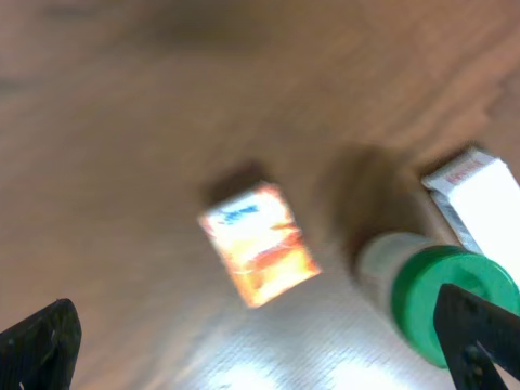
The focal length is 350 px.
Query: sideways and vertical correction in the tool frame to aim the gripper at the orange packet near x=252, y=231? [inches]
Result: 0.1 in right; 2.2 in down
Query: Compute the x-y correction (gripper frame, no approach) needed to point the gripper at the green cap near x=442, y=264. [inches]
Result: 4.2 in right; 1.8 in down
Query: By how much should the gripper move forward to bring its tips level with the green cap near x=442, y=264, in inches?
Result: ~3.5 in
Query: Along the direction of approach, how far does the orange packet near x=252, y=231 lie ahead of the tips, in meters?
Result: ~0.143 m
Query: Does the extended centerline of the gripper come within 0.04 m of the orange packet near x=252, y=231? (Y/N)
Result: N
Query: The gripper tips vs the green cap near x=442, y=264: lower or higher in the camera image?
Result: lower
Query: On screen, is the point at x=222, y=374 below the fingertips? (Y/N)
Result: Y
